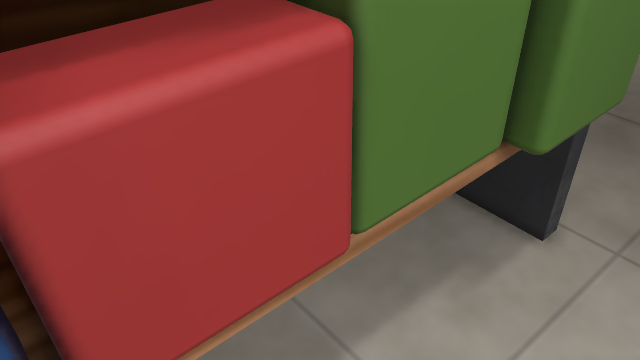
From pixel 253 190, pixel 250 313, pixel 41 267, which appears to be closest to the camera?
pixel 41 267

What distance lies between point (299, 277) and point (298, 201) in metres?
0.100

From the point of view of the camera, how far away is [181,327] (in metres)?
0.467

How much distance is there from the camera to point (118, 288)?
0.401 metres

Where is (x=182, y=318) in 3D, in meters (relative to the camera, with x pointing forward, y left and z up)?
(0.463, 0.122, -0.123)

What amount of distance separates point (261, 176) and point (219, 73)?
0.104 meters

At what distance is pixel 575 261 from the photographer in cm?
110.6

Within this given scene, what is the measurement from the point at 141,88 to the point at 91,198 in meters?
0.082

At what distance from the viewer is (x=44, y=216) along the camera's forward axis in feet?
1.104

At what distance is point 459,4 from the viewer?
546mm

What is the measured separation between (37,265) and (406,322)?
0.758 metres

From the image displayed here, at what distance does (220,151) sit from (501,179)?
2.990ft

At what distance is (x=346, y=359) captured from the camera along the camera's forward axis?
0.923 m

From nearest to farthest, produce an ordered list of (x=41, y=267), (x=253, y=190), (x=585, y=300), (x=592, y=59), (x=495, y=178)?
(x=41, y=267), (x=253, y=190), (x=592, y=59), (x=585, y=300), (x=495, y=178)

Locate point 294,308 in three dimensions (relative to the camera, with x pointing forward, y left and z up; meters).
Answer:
(1.020, 0.050, -0.252)

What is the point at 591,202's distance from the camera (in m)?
1.266

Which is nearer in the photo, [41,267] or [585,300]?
[41,267]

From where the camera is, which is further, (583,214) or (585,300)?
(583,214)

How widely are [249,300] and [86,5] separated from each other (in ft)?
1.543

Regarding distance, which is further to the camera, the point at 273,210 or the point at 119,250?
the point at 273,210

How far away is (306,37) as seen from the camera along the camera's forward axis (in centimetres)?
42.6

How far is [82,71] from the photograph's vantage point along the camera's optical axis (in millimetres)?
371

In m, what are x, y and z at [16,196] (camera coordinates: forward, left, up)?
(0.319, 0.187, -0.010)
